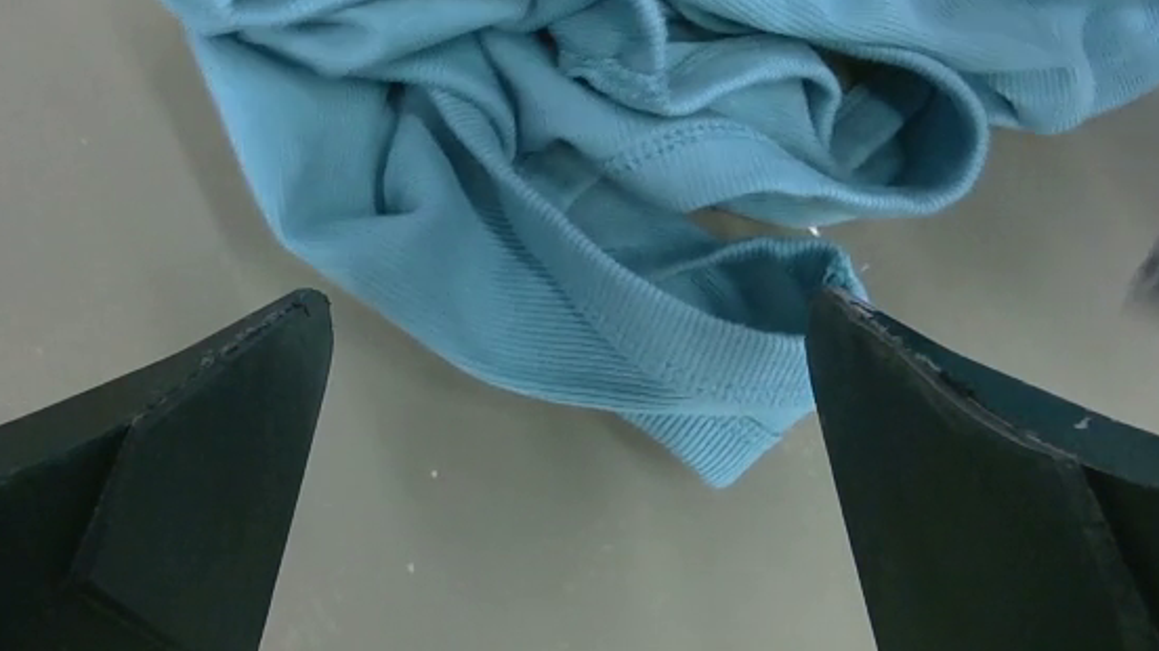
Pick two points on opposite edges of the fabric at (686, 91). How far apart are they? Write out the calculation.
Physical size ~ 21.4 cm
Opposite edges: (211, 91), (1145, 91)
Size in pixels = 1145 - 211 = 934 px
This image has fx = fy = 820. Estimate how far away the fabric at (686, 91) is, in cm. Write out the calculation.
Distance = focal length * physical size / size in pixels = 820 * 21.4 / 934 = 18.8 cm
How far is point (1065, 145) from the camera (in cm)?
23.6
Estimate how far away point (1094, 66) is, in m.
0.19
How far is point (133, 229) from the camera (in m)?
0.21
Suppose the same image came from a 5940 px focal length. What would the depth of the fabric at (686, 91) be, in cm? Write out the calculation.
Distance = focal length * physical size / size in pixels = 5940 * 21.4 / 934 = 136.1 cm
